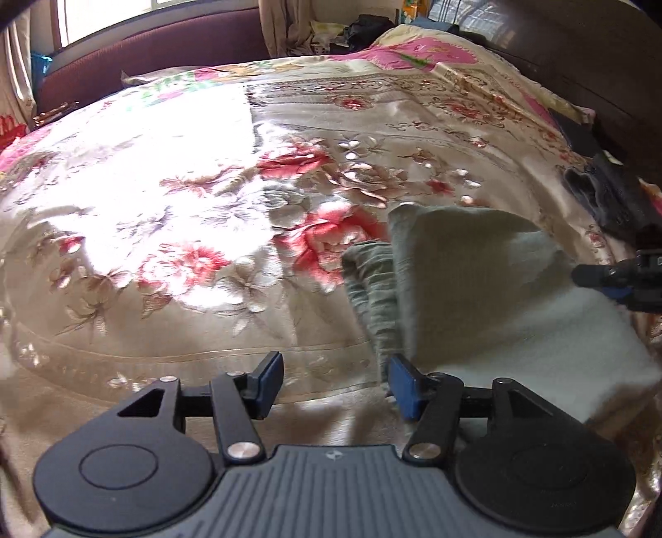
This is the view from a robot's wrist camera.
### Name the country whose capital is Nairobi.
Kenya

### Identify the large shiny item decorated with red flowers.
It is a floral bedspread laid over a bed.

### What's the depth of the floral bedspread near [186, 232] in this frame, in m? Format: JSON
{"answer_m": 0.254}

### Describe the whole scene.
A bed is covered with a shiny beige spread patterned with flowers, and a folded grey-green cloth lies on it near a black gripper. Dark fabric items lie along the right side, and bright light comes from a window at the back.

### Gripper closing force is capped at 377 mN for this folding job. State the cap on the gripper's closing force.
The closing force is capped at 377 mN.

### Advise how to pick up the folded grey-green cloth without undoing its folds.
Grip several layers together and lift slowly.

